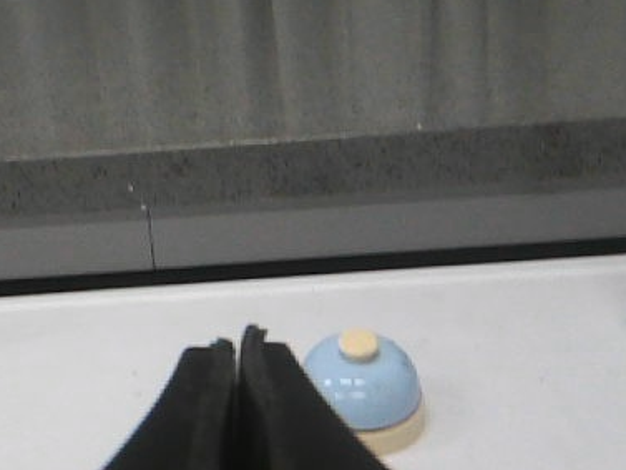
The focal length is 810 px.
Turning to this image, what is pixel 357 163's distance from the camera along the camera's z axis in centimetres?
51.0

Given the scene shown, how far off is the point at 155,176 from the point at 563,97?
271 mm

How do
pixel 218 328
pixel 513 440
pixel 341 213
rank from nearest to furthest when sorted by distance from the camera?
pixel 513 440, pixel 218 328, pixel 341 213

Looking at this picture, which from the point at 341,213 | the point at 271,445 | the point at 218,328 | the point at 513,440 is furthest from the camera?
the point at 341,213

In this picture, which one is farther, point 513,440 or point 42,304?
point 42,304

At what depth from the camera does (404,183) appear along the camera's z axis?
1.704ft

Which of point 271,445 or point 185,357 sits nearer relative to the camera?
point 271,445

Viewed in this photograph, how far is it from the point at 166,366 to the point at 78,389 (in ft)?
0.164

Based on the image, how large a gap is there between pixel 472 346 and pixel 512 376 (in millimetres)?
32

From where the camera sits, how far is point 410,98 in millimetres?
566

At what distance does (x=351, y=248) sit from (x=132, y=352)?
0.167 m

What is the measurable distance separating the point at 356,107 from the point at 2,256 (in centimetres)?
25.8

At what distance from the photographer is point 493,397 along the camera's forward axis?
1.407ft

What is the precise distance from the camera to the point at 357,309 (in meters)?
0.508

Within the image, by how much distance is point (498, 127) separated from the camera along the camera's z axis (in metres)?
0.508

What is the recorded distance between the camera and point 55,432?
15.99 inches

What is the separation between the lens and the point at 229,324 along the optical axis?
0.496 metres

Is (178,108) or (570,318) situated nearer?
(570,318)

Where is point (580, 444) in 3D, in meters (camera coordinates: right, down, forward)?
(0.123, 0.096, 0.397)

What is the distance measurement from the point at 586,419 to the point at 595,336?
75 mm

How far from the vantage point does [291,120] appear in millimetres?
537

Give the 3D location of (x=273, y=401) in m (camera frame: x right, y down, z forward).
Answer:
(-0.005, 0.021, 0.102)

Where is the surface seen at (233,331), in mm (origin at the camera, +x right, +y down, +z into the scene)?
(-48, 58, 488)
